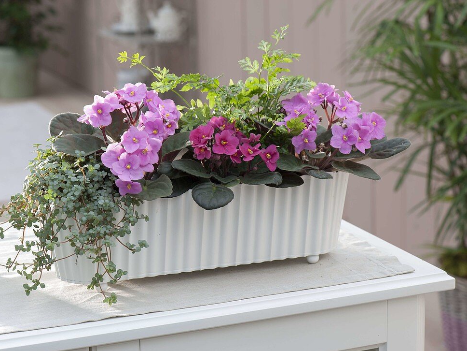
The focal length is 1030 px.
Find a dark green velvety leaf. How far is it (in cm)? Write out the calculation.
Position in the image: (78, 144)
Endpoints: (52, 144), (105, 143)
Size in the image = sqrt((105 - 52)^2 + (144 - 143)^2) = 53 px
Real size: about 6.4 cm
Depth = focal length * real size / size in the image = 1030 * 6.4 / 53 = 124.4 cm
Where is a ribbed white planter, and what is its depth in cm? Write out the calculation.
Position in the image: (226, 231)
Endpoints: (57, 265), (341, 208)
Size in the image = sqrt((341 - 57)^2 + (265 - 208)^2) = 290 px
Real size: about 36.9 cm
Depth = focal length * real size / size in the image = 1030 * 36.9 / 290 = 131.1 cm
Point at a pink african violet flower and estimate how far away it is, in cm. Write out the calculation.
Position in the image: (97, 112)
Endpoints: (83, 122), (109, 104)
Size in the image = sqrt((109 - 83)^2 + (122 - 104)^2) = 32 px
Real size: about 3.8 cm
Depth = focal length * real size / size in the image = 1030 * 3.8 / 32 = 122.3 cm
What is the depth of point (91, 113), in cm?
123.6
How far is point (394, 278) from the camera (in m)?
1.326
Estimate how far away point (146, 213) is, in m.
1.265
